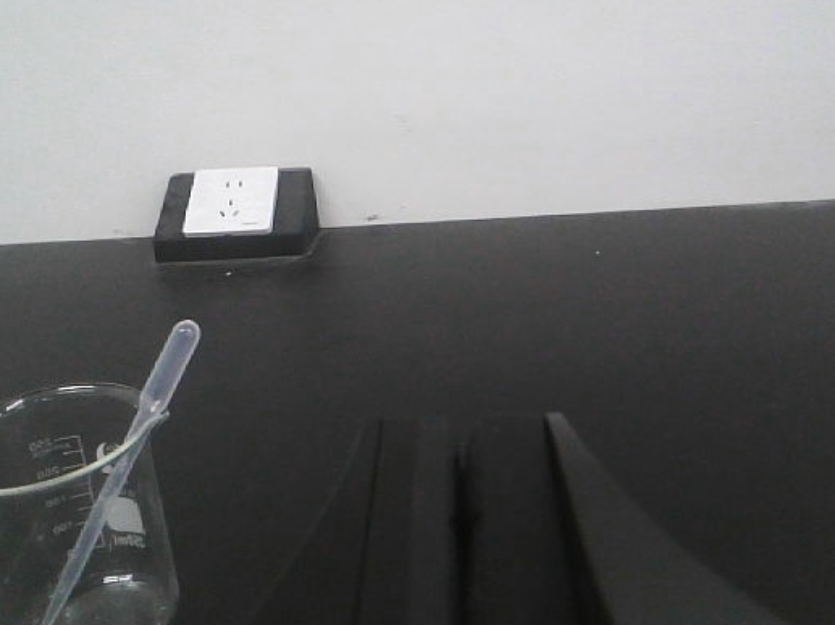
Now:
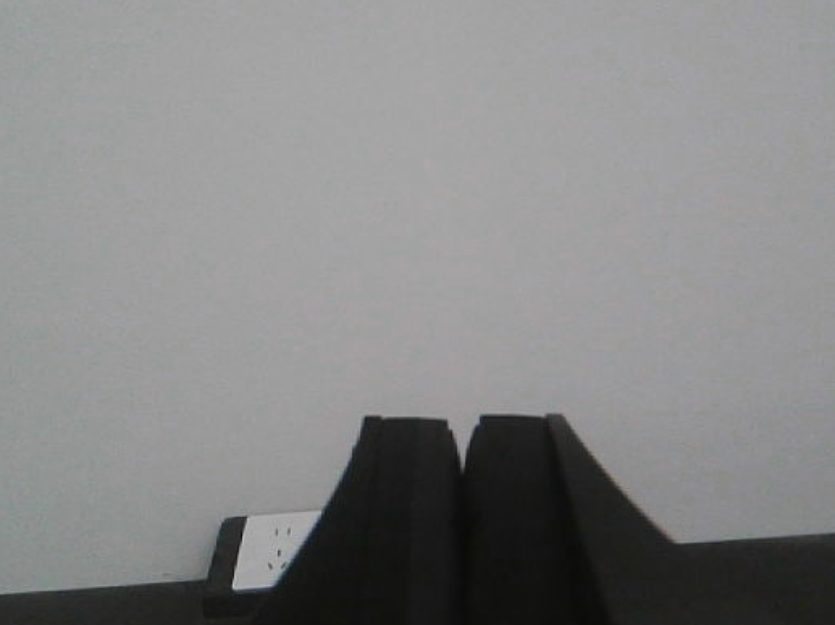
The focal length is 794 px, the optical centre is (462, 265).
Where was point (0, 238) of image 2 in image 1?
out of view
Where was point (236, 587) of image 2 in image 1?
[187, 231]
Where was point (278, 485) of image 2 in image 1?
[228, 142]
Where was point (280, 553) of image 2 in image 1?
[232, 203]
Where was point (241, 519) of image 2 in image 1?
[190, 175]
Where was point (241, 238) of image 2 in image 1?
out of view
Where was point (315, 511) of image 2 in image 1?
[269, 169]
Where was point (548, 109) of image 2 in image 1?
out of view
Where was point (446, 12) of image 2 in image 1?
out of view
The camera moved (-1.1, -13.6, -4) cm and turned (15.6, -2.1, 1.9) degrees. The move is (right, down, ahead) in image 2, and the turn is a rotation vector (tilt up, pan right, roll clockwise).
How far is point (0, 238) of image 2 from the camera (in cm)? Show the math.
Same point in image 1: out of view, so can't triangulate
Depth by eye ≈ 87.4 cm
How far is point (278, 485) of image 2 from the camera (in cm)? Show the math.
Same point in image 1: (228, 142)
Lens distortion: small
Corrected for the turn = (228, 142) rotated by (-15.6, 2.1, -1.9) degrees = (260, 367)
Parallax in y = 367 − 485 = -118 px
Pixels from centre = 367 − 265 = 102 px
Depth = (focal length × move down − pixels from centre × move ahead) ÷ parallax = (794 × (-13.6) − 102 × (-4)) ÷ (-118) = (-10798.4 − (-408)) ÷ (-118) = -10390.4 ÷ (-118) = 88.1 cm
